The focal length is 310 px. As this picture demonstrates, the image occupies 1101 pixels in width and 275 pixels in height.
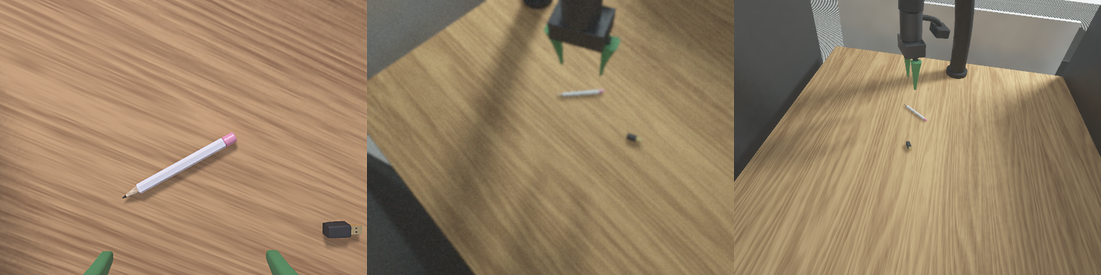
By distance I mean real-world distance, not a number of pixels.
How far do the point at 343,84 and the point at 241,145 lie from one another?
108 mm

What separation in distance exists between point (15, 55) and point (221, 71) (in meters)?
0.177

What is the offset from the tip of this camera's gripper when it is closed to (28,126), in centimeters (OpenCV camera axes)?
(-13.8, -6.9, 11.5)

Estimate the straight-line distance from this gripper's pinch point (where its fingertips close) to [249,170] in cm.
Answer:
14.5

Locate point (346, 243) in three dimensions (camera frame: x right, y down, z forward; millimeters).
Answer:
(156, 103, 295)

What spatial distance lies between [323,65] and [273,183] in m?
0.116

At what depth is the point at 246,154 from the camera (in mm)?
281

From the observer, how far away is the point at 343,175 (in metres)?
0.288

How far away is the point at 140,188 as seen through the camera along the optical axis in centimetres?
26.9

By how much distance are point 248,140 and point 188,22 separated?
4.61 inches

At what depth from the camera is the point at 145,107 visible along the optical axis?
0.271m

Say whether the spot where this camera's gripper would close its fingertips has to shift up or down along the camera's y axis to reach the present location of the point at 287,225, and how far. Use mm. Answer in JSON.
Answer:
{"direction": "down", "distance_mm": 24}

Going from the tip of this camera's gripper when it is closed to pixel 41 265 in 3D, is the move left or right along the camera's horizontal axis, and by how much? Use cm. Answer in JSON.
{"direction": "left", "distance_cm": 13.3}

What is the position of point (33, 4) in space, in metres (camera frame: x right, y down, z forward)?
(-0.126, -0.112, 0.258)

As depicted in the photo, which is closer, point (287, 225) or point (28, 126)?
point (28, 126)

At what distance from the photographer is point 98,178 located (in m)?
0.275

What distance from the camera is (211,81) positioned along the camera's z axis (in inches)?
10.72

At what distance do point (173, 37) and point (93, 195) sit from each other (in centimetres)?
15.8

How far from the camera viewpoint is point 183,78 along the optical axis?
10.66 inches

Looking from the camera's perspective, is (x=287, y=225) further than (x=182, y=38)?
Yes

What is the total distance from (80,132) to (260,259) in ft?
0.672

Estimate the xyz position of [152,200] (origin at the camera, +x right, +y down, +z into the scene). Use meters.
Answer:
(-0.029, 0.058, 0.280)

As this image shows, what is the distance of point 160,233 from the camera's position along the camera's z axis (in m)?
0.284

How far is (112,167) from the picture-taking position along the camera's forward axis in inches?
10.83
